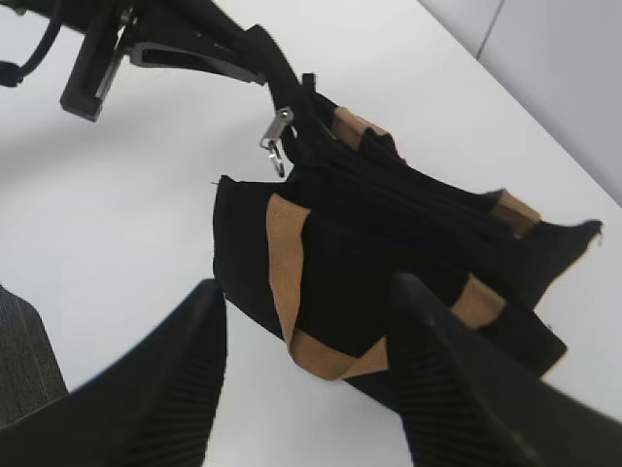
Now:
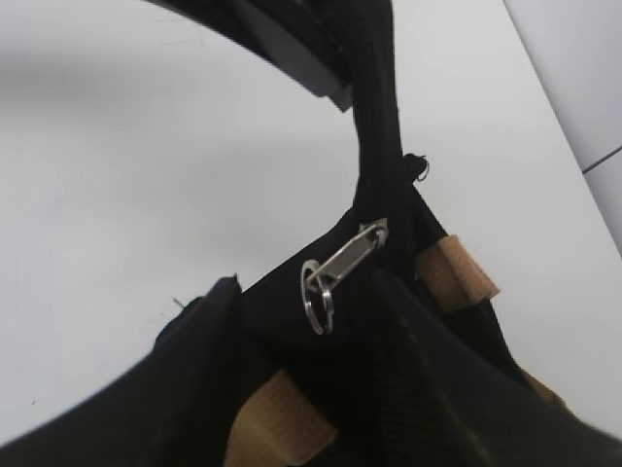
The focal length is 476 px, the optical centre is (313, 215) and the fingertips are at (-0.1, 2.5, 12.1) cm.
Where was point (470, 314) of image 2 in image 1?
[364, 143]
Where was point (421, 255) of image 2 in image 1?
[331, 125]
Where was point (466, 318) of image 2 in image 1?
[363, 148]
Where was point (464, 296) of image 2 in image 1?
[356, 135]
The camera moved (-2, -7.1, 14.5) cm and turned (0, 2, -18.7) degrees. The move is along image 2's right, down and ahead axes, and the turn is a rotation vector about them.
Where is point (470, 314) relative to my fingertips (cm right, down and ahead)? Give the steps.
In image 1: (364, 143)
Lens distortion: small
Corrected for the turn = (364, 143) rotated by (0, -2, 18.7) degrees = (368, 161)
Shift in y = 161 - 314 = -153 px
Pixels from centre = 161 - 215 = -54 px
Depth = (focal length * move down - pixels from centre * move ahead) / shift = (476 * (-7.1) - (-54) * 14.5) / (-153) = (-3379.6 - (-783)) / (-153) = -2596.6 / (-153) = 17.0 cm
Right of the camera = (x - centre x) * depth / focal length = (470 - 313) * 17.0 / 476 = 5.6 cm
Down from the camera = (y - centre y) * depth / focal length = (314 - 215) * 17.0 / 476 = 3.5 cm
Offset = (right, down, depth) - fingertips = (5.6, 3.5, 17.0) - (-0.1, 2.5, 12.1) = (5.7, 1.0, 4.9) cm
Would the fingertips close on that exact spot? no
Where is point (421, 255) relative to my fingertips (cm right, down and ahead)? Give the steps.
In image 1: (331, 125)
Lens distortion: small
Corrected for the turn = (331, 125) rotated by (0, -2, 18.7) degrees = (343, 133)
Shift in y = 133 - 255 = -122 px
Pixels from centre = 133 - 215 = -82 px
Depth = (focal length * move down - pixels from centre * move ahead) / shift = (476 * (-7.1) - (-82) * 14.5) / (-122) = (-3379.6 - (-1189)) / (-122) = -2190.6 / (-122) = 18.0 cm
Right of the camera = (x - centre x) * depth / focal length = (421 - 313) * 18.0 / 476 = 4.1 cm
Down from the camera = (y - centre y) * depth / focal length = (255 - 215) * 18.0 / 476 = 1.5 cm
Offset = (right, down, depth) - fingertips = (4.1, 1.5, 18.0) - (-0.1, 2.5, 12.1) = (4.2, -1.0, 5.9) cm
Would the fingertips close on that exact spot? no
